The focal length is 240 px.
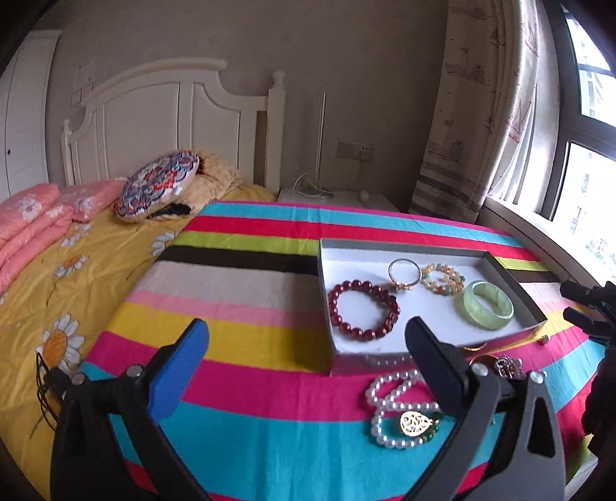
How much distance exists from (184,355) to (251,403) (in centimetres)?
9.6

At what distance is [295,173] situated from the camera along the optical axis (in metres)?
1.092

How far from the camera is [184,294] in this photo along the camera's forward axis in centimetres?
23.7

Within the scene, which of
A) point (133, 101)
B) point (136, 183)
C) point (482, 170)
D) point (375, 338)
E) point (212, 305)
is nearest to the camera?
point (375, 338)

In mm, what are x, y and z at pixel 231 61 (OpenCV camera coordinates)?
(-353, -891, 787)

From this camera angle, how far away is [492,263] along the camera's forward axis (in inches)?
11.86

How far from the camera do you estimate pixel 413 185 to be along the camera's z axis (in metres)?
1.122

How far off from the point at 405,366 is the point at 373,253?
0.552 ft

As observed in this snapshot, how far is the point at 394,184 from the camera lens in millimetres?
1124

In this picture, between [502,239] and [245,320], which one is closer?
[245,320]

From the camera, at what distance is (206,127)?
3.049 feet

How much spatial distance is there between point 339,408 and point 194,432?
0.355ft

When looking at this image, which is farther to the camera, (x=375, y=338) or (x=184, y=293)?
(x=184, y=293)

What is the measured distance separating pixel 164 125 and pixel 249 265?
1.095 meters

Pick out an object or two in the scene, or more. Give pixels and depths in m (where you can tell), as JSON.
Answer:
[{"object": "tray", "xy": [325, 293]}, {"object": "striped cloth", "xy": [246, 347], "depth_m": 0.191}, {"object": "red bracelet", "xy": [364, 310]}]

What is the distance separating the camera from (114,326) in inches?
7.03

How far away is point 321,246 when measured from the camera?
0.282m

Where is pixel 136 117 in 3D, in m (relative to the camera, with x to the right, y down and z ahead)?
(-0.902, -0.721, 0.845)
